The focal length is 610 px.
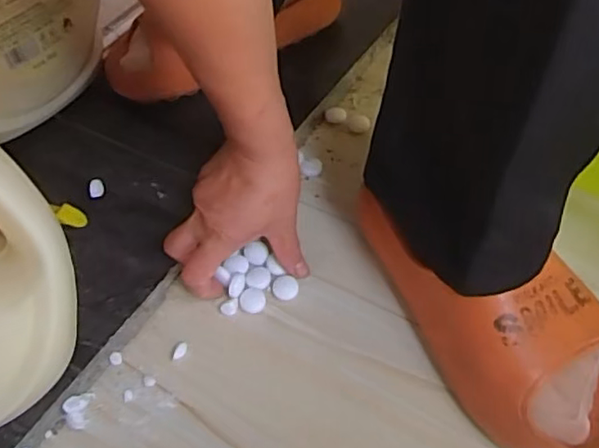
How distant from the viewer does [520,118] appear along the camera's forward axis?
10.98 inches

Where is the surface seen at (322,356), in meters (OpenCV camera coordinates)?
(0.017, 0.098, 0.457)

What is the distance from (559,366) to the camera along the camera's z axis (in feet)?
1.213

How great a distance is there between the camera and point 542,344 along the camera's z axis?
1.214ft

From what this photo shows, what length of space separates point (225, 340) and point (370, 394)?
0.372 ft

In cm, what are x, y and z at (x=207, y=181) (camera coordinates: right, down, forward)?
(-6.6, -3.1, 43.8)

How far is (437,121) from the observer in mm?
345

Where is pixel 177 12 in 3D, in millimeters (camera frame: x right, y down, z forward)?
(-58, -100, 289)

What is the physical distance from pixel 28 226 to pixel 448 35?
25.0 cm

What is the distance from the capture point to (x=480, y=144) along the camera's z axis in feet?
1.026

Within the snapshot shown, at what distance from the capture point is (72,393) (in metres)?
0.429

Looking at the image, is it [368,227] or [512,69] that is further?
[368,227]

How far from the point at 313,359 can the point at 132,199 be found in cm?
21.8

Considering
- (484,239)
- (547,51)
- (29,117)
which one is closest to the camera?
(547,51)

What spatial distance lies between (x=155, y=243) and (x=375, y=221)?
0.599ft

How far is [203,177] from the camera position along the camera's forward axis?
0.445 meters

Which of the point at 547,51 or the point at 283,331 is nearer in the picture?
the point at 547,51

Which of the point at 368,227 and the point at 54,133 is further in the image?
the point at 54,133

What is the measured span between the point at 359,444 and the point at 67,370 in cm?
21.1

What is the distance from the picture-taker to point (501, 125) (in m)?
0.293

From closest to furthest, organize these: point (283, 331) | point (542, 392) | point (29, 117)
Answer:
point (542, 392) → point (283, 331) → point (29, 117)

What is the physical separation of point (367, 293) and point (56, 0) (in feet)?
1.254

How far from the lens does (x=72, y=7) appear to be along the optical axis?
57.3 centimetres
